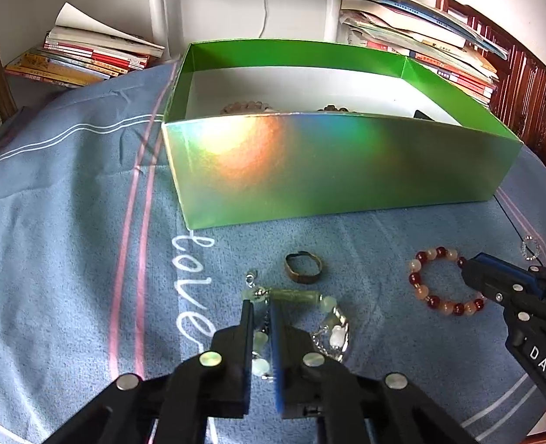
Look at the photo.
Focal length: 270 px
From where this photo was taken, how far away is pixel x=360, y=414? Looks like 5.0cm.
I want to know how far pixel x=181, y=186 is from the camera. It's roughly 13.0cm from the lens.
How far back from the lens is pixel x=188, y=353? It's about 11.1cm away.
Does pixel x=94, y=49 or pixel x=461, y=393 sit farther from the camera? Pixel x=94, y=49 lies farther out.
Which has the larger distance to the camera, pixel x=390, y=29 or pixel x=308, y=397? Pixel x=390, y=29 is the more distant one.
Pixel x=461, y=393 to pixel x=308, y=397, how far? That's roughly 10.9cm.
How far from pixel x=360, y=414 is pixel x=188, y=353? I'd say 8.8cm.
